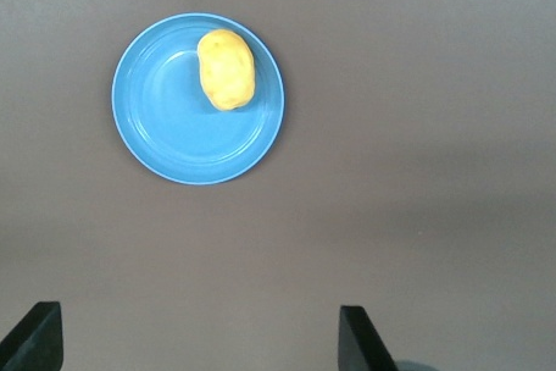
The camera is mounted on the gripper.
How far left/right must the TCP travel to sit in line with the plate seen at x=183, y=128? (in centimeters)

4.9 centimeters to the left.

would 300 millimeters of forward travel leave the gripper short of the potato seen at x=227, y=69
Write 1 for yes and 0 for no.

1

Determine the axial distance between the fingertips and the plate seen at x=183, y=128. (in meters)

0.415 meters.

